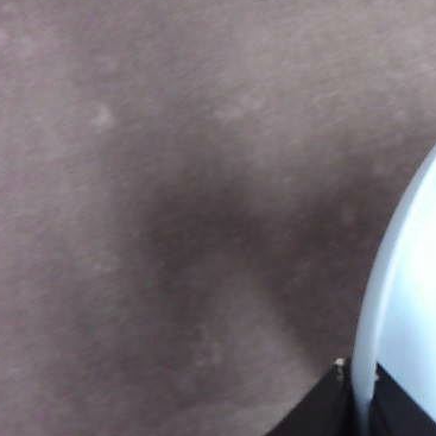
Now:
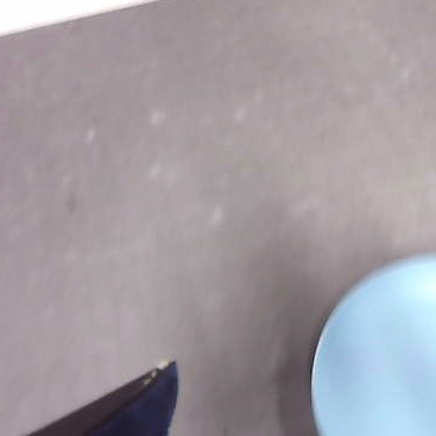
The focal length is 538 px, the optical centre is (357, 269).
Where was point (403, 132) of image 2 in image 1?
out of view
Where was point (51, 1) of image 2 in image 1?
out of view
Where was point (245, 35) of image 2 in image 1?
out of view
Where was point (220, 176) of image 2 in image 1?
[105, 49]
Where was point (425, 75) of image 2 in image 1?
out of view
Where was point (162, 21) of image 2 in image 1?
out of view
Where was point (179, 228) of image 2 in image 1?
[43, 135]
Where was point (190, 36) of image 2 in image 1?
out of view
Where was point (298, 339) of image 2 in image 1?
[237, 317]
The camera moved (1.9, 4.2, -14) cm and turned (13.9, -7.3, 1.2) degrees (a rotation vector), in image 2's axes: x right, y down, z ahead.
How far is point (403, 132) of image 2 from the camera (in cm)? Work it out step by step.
In image 1: out of view, so can't triangulate
Depth ≈ 53.6 cm
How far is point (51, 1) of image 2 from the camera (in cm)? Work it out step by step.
In image 1: out of view, so can't triangulate
Depth ≈ 60.2 cm
